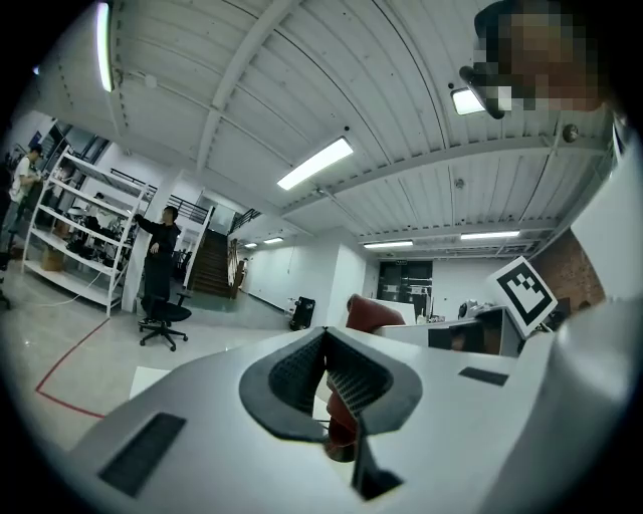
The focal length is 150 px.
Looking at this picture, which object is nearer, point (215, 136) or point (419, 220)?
point (215, 136)

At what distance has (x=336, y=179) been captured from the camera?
89.66 inches

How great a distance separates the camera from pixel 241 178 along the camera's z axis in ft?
8.390

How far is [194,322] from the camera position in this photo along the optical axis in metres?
2.201

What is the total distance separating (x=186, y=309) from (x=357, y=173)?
3.095 meters

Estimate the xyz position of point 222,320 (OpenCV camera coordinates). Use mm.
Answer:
(-2104, 1386, 2727)

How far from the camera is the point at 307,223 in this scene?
392.2 cm

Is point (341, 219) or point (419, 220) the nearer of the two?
point (419, 220)

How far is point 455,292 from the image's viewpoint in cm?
339.6

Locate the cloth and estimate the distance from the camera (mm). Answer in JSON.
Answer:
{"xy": [374, 314], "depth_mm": 154}

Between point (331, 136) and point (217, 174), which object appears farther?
point (217, 174)

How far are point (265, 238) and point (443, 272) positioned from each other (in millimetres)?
5918

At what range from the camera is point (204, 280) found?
388.0 cm

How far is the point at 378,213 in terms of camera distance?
2.933 meters

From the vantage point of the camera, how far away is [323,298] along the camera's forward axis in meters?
3.453

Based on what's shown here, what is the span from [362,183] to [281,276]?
3.715 m

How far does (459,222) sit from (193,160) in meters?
5.370

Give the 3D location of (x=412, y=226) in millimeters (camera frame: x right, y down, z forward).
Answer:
(2029, -655, 3079)
